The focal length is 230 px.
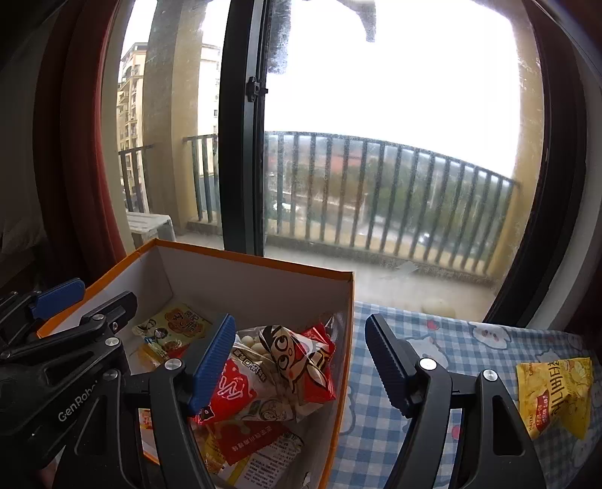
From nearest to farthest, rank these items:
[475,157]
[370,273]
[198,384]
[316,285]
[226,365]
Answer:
[198,384] < [226,365] < [316,285] < [475,157] < [370,273]

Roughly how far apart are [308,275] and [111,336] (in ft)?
0.686

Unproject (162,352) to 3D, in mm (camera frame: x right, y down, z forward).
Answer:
(-170, 118, 234)

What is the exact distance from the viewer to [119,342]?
0.073m

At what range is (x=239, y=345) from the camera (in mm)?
168

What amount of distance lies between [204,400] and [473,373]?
0.358 meters

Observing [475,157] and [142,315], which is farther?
[475,157]

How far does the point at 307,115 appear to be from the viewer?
1.476 feet

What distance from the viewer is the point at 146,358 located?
227 millimetres

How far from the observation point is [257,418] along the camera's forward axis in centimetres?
15.0

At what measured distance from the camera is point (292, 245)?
2.059 ft

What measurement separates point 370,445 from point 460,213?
510mm

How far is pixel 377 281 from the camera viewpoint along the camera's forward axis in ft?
1.983

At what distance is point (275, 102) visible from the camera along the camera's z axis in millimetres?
449

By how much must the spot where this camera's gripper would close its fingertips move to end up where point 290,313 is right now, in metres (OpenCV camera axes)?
(-0.013, 0.036, 0.166)

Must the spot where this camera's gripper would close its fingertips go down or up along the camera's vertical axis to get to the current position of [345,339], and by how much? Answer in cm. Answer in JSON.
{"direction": "down", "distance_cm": 3.1}

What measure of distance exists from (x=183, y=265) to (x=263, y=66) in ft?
1.550

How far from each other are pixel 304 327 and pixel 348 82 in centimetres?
48.8

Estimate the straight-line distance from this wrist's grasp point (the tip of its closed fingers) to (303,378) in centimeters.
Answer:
4.6

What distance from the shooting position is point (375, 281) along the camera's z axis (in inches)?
23.89

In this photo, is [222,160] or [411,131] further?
[222,160]

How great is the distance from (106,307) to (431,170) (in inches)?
22.39

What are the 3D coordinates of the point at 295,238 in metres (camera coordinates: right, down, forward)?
(-0.011, -0.052, 0.615)

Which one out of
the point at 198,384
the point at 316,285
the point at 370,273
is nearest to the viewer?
the point at 198,384

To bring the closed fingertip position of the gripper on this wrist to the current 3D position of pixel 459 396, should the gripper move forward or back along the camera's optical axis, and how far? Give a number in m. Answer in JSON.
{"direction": "back", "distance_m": 0.074}

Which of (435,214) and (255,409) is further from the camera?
(435,214)

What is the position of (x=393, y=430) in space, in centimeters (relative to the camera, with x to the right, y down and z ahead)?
(10.5, 19.2, 18.8)
